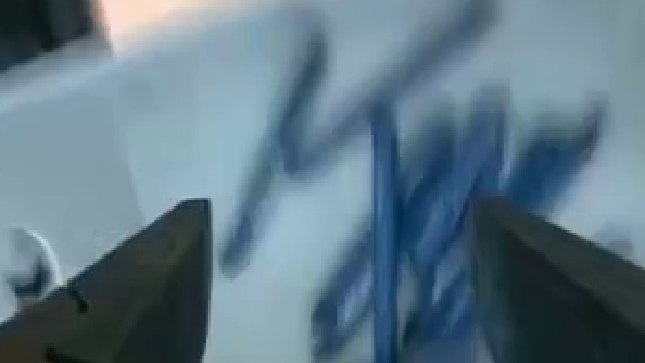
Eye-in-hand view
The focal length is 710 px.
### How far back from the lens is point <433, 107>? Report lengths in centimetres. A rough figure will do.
22 cm

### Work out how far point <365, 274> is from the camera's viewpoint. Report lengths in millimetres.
240 mm

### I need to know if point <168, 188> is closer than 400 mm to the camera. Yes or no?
Yes

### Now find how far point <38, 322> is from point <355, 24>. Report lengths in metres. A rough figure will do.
0.17 m

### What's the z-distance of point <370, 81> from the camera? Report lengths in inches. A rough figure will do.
9 in

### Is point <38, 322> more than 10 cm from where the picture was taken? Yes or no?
No

